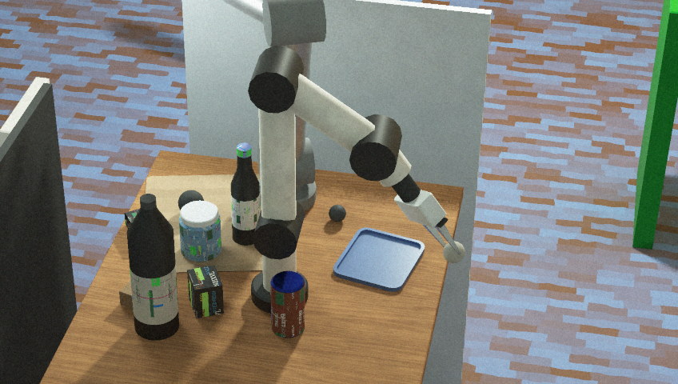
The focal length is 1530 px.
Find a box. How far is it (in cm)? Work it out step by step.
Pixel: (205, 291)
Opposite edges: (201, 267), (210, 315)
Size in the image = √((210 - 201)² + (315 - 267)²) = 49 px
Actual size ≈ 9.7 cm
Distance = focal length · actual size / size in the image = 1530 · 9.7 / 49 = 302.9 cm
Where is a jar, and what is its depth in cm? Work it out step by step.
Pixel: (200, 231)
Opposite edges: (198, 201), (201, 260)
Size in the image = √((201 - 198)² + (260 - 201)²) = 59 px
Actual size ≈ 12.4 cm
Distance = focal length · actual size / size in the image = 1530 · 12.4 / 59 = 321.6 cm
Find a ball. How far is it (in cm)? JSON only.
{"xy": [452, 254], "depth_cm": 295.6}
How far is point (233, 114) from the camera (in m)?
3.761
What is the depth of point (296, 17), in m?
2.967
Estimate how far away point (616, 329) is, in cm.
436.5
